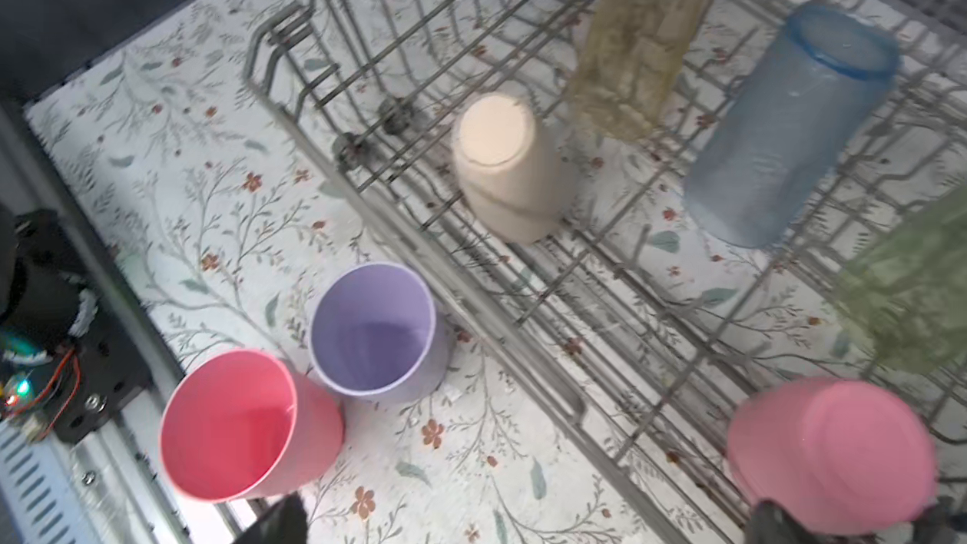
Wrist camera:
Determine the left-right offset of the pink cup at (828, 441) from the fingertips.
right by 0.136 m
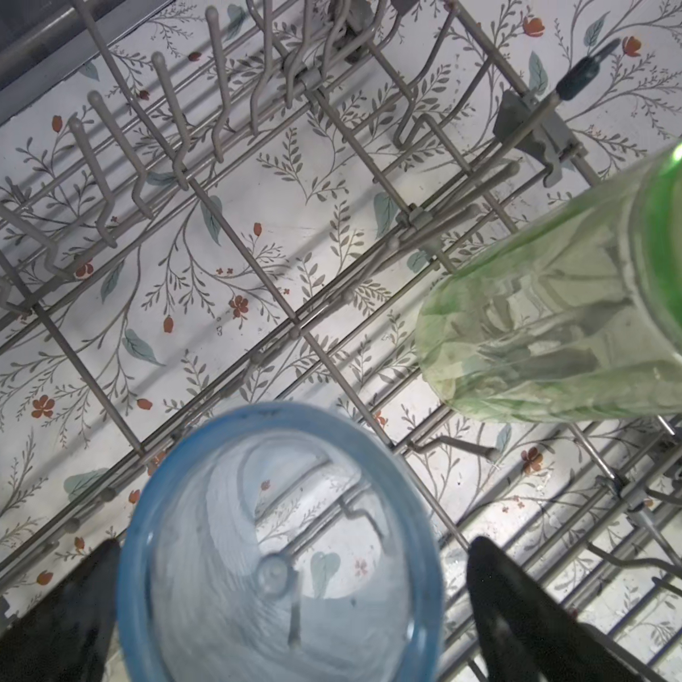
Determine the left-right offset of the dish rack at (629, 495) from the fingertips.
right by 0.194 m
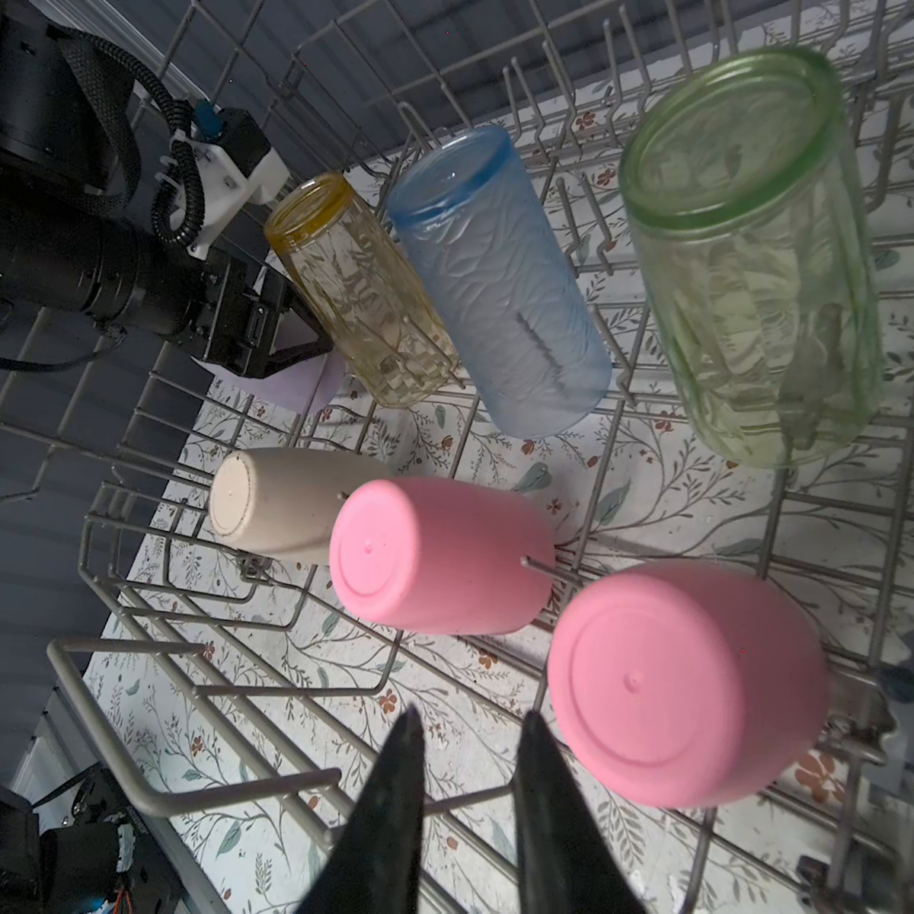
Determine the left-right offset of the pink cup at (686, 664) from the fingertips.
right by 0.056 m
